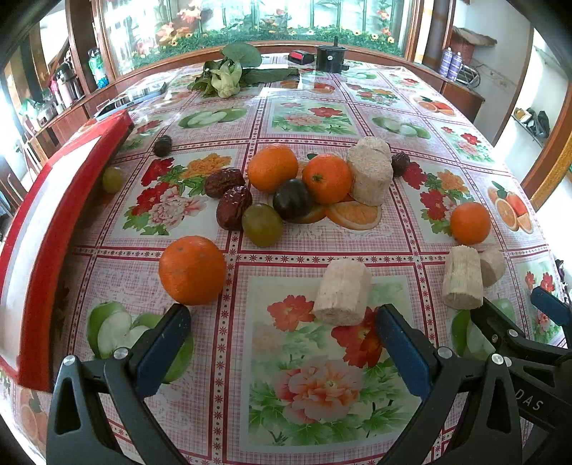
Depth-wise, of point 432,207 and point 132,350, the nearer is point 132,350.
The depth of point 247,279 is 12.2 centimeters.
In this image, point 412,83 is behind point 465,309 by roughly 22.6 centimeters.
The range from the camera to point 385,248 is 13.4 centimeters.
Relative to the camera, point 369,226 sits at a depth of 14.3 centimeters.
